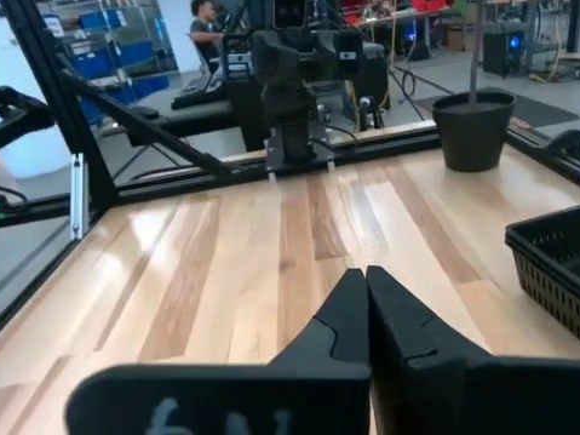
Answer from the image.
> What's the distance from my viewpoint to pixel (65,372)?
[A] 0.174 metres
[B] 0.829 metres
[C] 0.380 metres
C
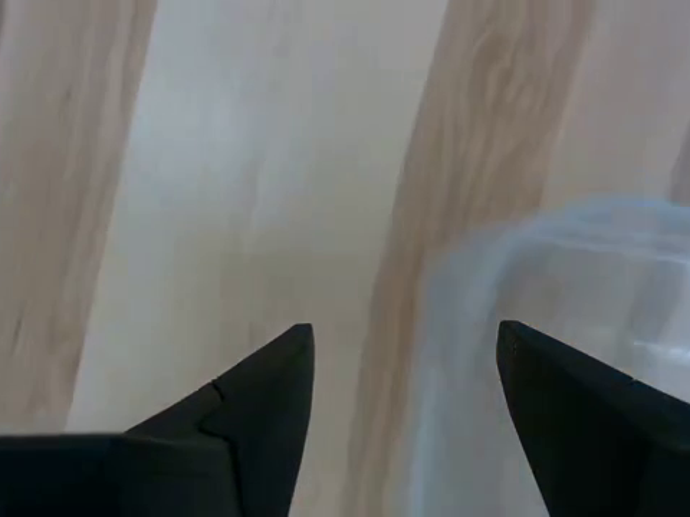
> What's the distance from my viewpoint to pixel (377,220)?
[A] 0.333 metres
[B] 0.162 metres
B
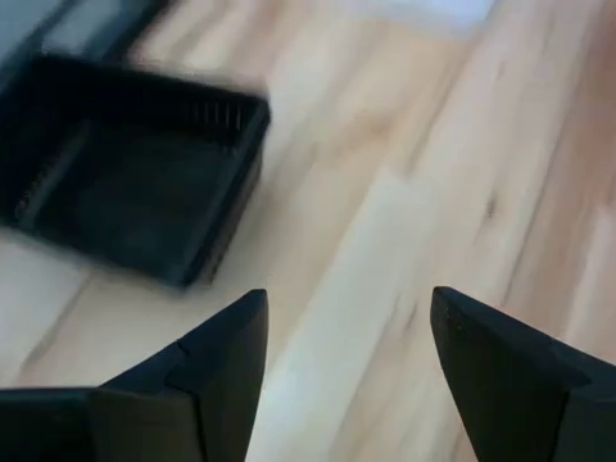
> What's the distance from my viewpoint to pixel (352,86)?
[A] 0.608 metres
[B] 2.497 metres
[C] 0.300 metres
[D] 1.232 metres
C
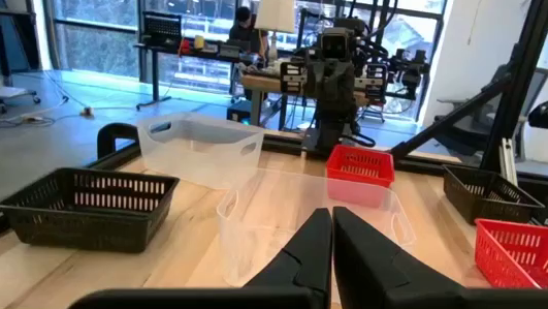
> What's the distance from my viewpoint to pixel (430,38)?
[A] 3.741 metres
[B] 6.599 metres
A
